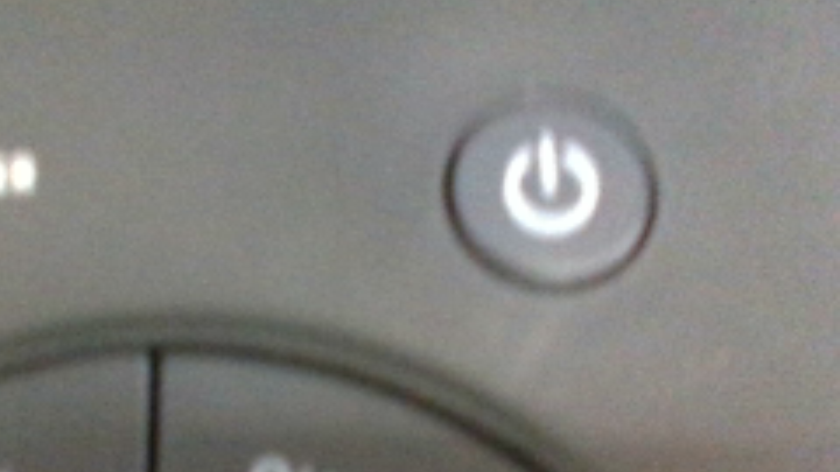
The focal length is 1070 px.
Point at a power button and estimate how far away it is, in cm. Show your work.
Location: (551, 180)
Edges: (453, 195), (652, 195)
Span in the image = 652 - 453 = 199 px
Real span ≈ 1.2 cm
Depth = focal length × real span / span in the image = 1070 × 1.2 / 199 = 6.5 cm
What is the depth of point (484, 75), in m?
0.068
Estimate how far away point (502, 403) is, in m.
0.060
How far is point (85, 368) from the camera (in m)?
0.061
